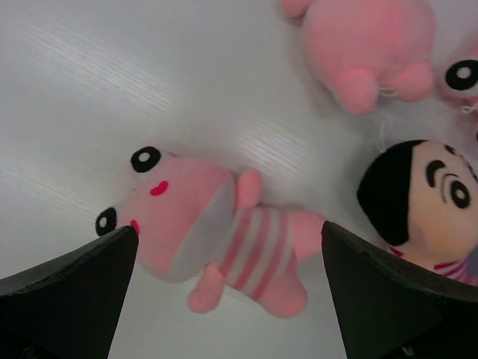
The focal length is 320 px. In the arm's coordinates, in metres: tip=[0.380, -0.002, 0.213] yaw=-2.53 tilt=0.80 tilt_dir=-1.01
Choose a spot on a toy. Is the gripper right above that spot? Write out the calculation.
Toy: pixel (199, 219)
Spot straight below the gripper: (227, 201)
Offset right in the image ≈ -0.023 m
Offset up in the image ≈ -0.013 m
Image right, in the arm's axes = (cos(yaw), sin(yaw)) = (cos(-2.53), sin(-2.53)) = (-0.819, -0.574)
Image up, in the arm's axes = (-sin(yaw), cos(yaw)) = (0.574, -0.819)
Move = offset right · image right + offset up · image up = -0.023 · (-0.819, -0.574) + (-0.013) · (0.574, -0.819) = (0.011, 0.024) m
Target = tip + move = (0.380, -0.002) + (0.011, 0.024) = (0.391, 0.022) m
Distance to move = √(0.011² + 0.024²) = 0.026 m
Lined up (within 0.02 m)? 0.026 ≥ 0.02, so no
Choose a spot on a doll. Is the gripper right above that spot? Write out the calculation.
Doll: pixel (420, 196)
Spot straight below the gripper: (227, 201)
Offset right in the image ≈ 0.155 m
Offset up in the image ≈ 0.002 m
Image right, in the arm's axes = (cos(yaw), sin(yaw)) = (cos(-2.53), sin(-2.53)) = (-0.819, -0.574)
Image up, in the arm's axes = (-sin(yaw), cos(yaw)) = (0.574, -0.819)
Move = offset right · image right + offset up · image up = 0.155 · (-0.819, -0.574) + 0.002 · (0.574, -0.819) = (-0.126, -0.091) m
Target = tip + move = (0.380, -0.002) + (-0.126, -0.091) = (0.254, -0.093) m
Distance to move = √((-0.126)² + (-0.091)²) = 0.155 m
Lined up (within 0.02 m)? 0.155 ≥ 0.02, so no
